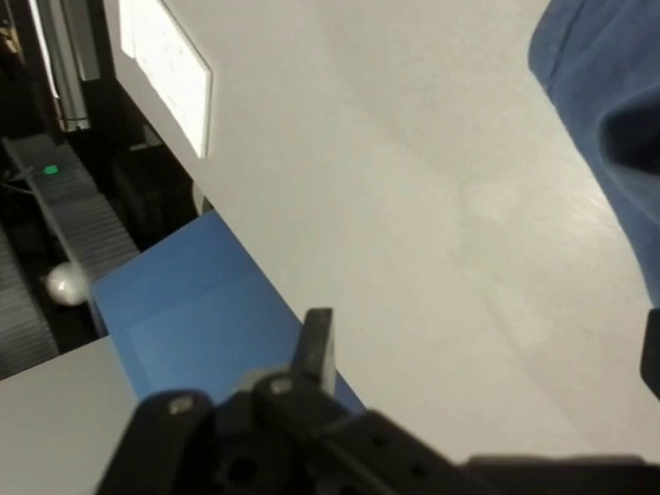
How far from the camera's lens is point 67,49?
110.1 centimetres

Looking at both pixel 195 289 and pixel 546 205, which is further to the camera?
pixel 195 289

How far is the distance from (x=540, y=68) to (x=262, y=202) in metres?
0.402

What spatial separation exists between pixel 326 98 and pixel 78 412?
40.17 inches

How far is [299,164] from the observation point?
0.515m

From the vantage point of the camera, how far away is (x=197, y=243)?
3.153 feet

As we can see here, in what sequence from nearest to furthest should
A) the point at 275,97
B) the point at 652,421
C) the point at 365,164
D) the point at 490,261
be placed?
the point at 652,421, the point at 490,261, the point at 365,164, the point at 275,97

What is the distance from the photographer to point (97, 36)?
3.633ft

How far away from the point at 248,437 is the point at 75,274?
226.9 cm

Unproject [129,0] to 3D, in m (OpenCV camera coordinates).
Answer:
(-0.238, -0.296, 0.716)

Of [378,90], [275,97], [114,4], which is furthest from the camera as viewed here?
[114,4]

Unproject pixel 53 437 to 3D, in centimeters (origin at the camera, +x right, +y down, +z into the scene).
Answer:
(-53.9, 37.3, 117.3)

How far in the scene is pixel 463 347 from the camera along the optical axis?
0.403 metres

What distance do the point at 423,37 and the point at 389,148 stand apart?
83mm

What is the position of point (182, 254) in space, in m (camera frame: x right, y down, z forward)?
(-0.234, 0.012, 0.947)

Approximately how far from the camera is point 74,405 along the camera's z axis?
1.216 m

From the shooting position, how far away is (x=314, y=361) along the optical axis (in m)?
0.129

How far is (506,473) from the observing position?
0.303ft

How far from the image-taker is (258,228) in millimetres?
646

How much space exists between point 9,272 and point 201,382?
5.901ft

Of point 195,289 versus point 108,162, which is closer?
point 195,289

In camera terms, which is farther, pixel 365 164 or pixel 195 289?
pixel 195 289

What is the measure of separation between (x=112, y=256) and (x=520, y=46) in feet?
6.850
